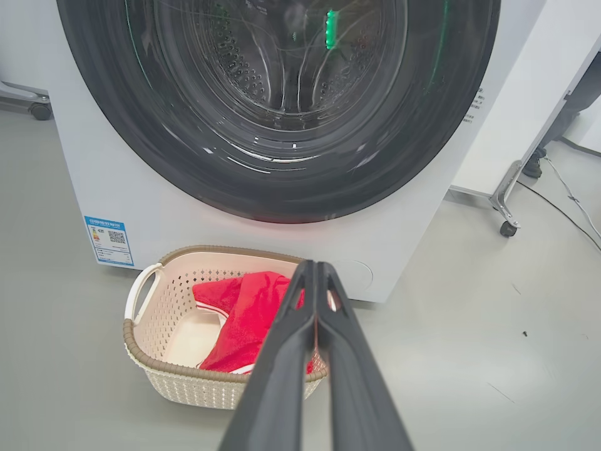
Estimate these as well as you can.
| the spot at pixel (x=69, y=432) depth (from camera) | 39.1 cm |
| Distance (the spot at pixel (x=93, y=18), the spot at pixel (x=534, y=366)) | 95.0 cm |
| nearer item, the spot at pixel (x=46, y=309) vs the spot at pixel (x=210, y=389) | the spot at pixel (x=210, y=389) |
| measured depth of the spot at pixel (x=93, y=18) | 35.2 cm |
| the spot at pixel (x=339, y=232) depth estimate | 53.0 cm |
| closer to viewer the spot at pixel (x=514, y=235) vs the spot at pixel (x=534, y=366) | the spot at pixel (x=534, y=366) |
